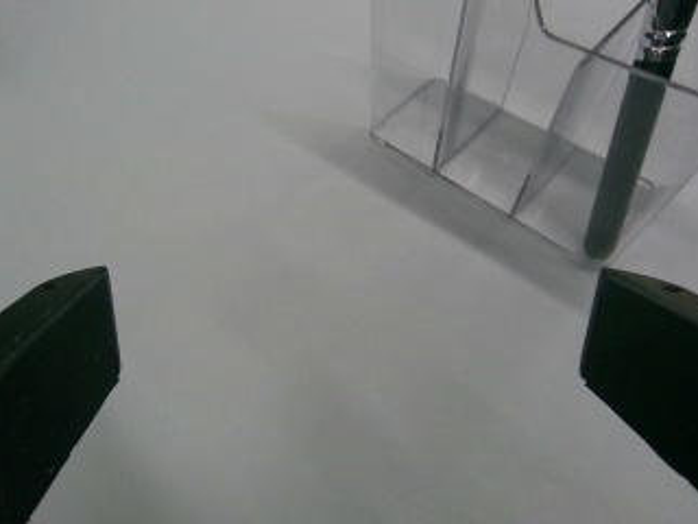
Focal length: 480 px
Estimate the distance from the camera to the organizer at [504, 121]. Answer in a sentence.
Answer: The organizer at [504, 121] appears at a camera distance of 0.18 m.
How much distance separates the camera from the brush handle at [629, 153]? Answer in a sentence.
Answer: The brush handle at [629, 153] has a depth from the camera of 0.16 m.
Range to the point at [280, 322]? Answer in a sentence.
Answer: Along the camera's viewing axis, the point at [280, 322] is 0.20 m out.
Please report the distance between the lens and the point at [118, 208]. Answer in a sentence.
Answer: In camera coordinates, the point at [118, 208] has a depth of 0.23 m.
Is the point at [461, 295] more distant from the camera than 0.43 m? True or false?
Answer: False
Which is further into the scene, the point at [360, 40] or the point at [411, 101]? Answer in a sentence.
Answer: Of the point at [360, 40] and the point at [411, 101], the camera is farther from the point at [360, 40].
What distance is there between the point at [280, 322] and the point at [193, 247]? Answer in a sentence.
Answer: The vector from the point at [280, 322] to the point at [193, 247] has a length of 0.06 m.
